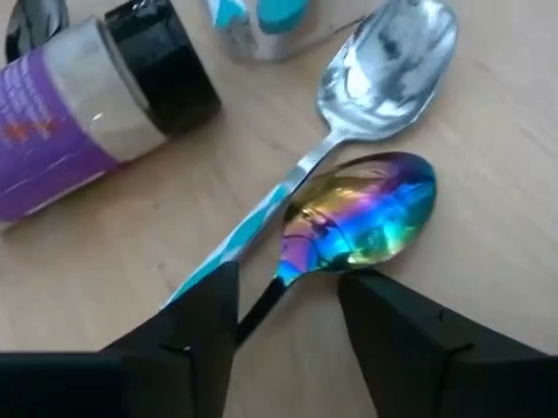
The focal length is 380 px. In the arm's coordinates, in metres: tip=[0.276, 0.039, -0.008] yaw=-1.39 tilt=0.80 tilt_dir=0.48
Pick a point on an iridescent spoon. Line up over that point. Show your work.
Iridescent spoon: pixel (356, 221)
Where the gripper would land: (288, 274)
Gap right in the image ≈ 0.020 m
Gap up in the image ≈ 0.009 m
Image right, in the arm's axes = (cos(yaw), sin(yaw)) = (cos(-1.39), sin(-1.39)) = (0.180, -0.984)
Image up, in the arm's axes = (-sin(yaw), cos(yaw)) = (0.984, 0.180)
Move = gap right × image right + gap up × image up = 0.020 × (0.180, -0.984) + 0.009 × (0.984, 0.180) = (0.012, -0.018) m
Target = tip + move = (0.276, 0.039) + (0.012, -0.018) = (0.288, 0.021) m
Length of the move = √(0.012² + (-0.018)²) = 0.022 m
Lined up before the move (within 0.02 m)? 0.022 ≥ 0.02, so no
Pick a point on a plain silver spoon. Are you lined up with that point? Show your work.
Plain silver spoon: pixel (385, 58)
Where the gripper would land: (288, 274)
Gap right in the image ≈ 0.034 m
Gap up in the image ≈ 0.061 m
Image right, in the arm's axes = (cos(yaw), sin(yaw)) = (cos(-1.39), sin(-1.39)) = (0.180, -0.984)
Image up, in the arm's axes = (-sin(yaw), cos(yaw)) = (0.984, 0.180)
Move = gap right × image right + gap up × image up = 0.034 × (0.180, -0.984) + 0.061 × (0.984, 0.180) = (0.066, -0.022) m
Target = tip + move = (0.276, 0.039) + (0.066, -0.022) = (0.342, 0.017) m
Length of the move = √(0.066² + (-0.022)²) = 0.070 m
Lined up (within 0.02 m)? 0.070 ≥ 0.02, so no
